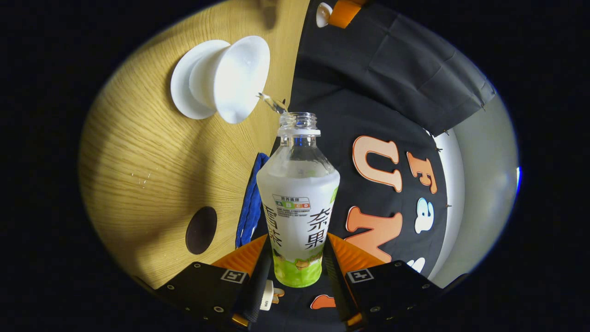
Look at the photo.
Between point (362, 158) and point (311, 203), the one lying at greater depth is point (362, 158).
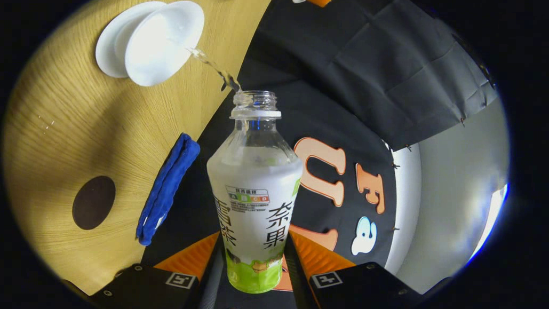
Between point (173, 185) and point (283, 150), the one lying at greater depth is point (173, 185).
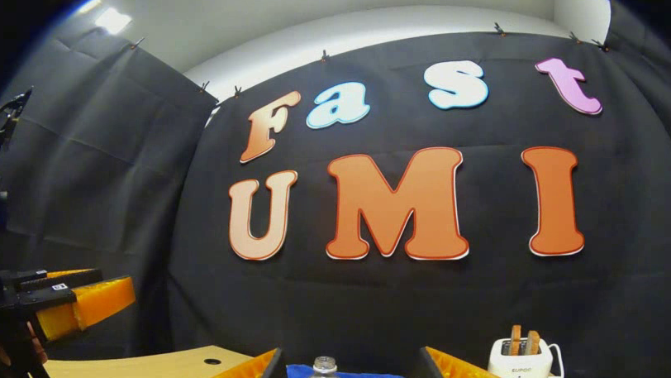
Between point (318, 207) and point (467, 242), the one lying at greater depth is point (318, 207).
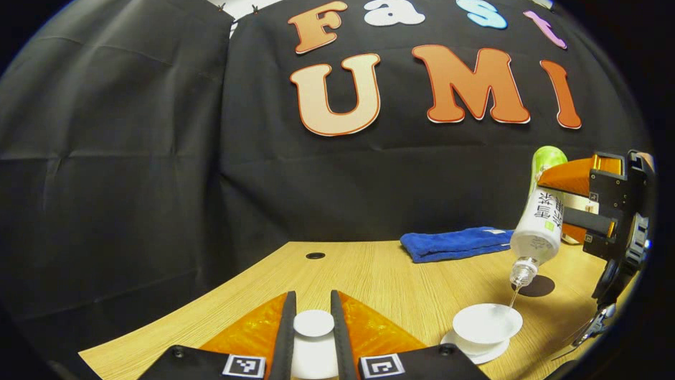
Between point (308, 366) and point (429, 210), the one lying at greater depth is point (429, 210).
